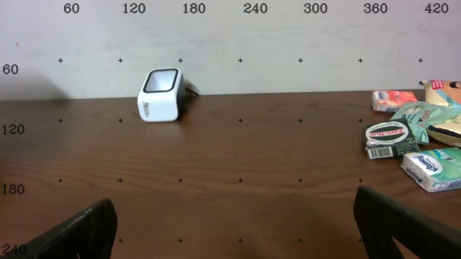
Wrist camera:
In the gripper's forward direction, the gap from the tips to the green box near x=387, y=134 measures 0.250 m.
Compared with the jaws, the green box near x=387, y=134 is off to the right.
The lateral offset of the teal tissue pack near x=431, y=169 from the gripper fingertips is 0.258 m right.
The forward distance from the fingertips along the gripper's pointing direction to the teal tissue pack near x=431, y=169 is 0.178 m.
